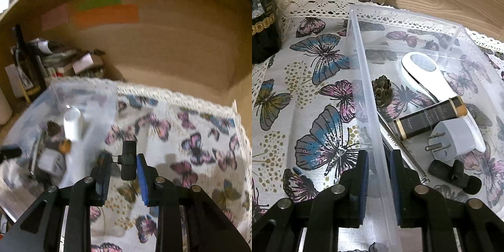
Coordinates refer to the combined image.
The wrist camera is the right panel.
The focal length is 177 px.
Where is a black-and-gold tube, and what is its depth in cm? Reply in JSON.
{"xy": [430, 118], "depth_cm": 17.0}
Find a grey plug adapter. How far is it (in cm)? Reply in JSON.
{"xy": [452, 141], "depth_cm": 14.5}
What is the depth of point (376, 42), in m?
0.22
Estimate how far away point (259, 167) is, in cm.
12.9
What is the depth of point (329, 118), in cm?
17.3
